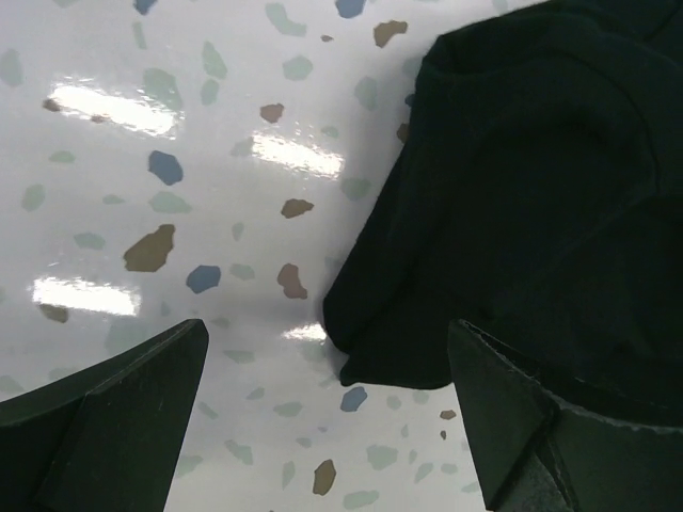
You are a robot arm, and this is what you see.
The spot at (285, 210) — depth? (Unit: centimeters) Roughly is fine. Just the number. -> 20
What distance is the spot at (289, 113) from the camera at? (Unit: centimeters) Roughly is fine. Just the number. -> 19
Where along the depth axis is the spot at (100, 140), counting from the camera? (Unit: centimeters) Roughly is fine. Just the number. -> 17
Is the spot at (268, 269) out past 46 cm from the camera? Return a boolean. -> False
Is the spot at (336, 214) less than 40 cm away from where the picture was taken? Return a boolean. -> True
